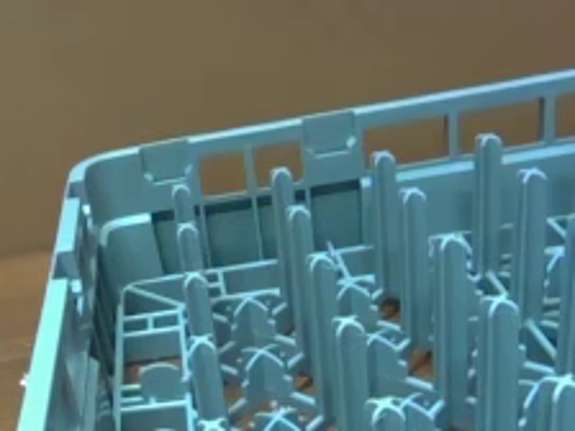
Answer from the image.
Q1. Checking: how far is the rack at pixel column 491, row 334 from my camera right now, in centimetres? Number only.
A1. 31.9

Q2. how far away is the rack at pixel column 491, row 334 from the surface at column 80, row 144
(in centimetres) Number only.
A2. 37.0

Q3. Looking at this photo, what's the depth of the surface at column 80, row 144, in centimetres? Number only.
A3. 60.1

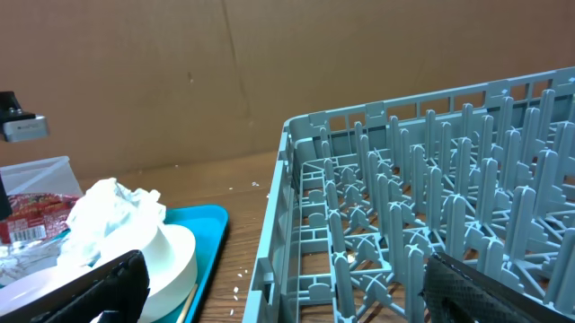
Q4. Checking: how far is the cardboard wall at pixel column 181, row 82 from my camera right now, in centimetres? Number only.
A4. 60.3

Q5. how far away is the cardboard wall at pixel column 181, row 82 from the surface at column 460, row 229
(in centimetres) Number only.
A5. 55.7

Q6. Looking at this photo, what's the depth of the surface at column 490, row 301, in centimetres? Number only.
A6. 6.5

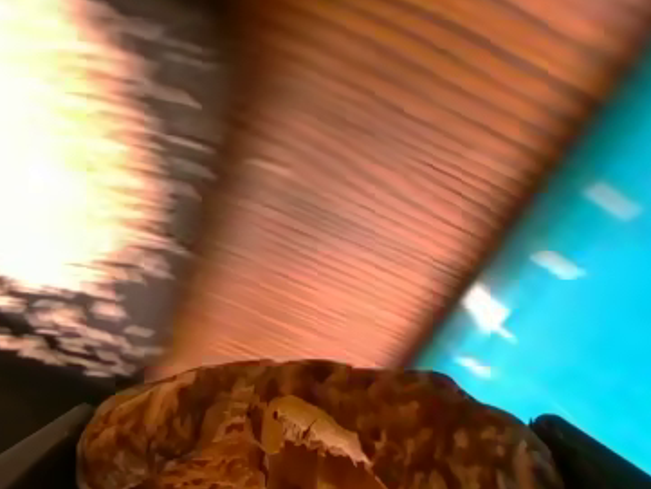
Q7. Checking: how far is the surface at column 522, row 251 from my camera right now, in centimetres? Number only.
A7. 16.1

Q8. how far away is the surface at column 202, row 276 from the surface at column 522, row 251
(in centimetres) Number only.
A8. 9.7

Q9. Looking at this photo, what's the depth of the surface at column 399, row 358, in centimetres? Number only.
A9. 19.3

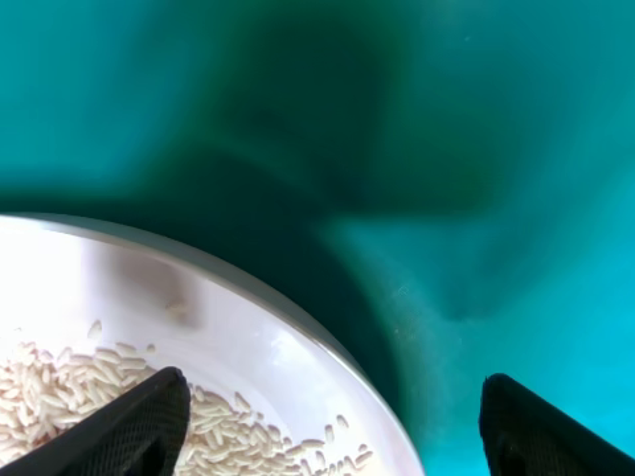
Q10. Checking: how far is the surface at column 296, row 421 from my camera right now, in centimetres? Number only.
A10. 11.7

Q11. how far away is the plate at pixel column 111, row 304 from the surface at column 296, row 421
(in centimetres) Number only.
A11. 5.7

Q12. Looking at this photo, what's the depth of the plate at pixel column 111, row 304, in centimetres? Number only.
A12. 10.5

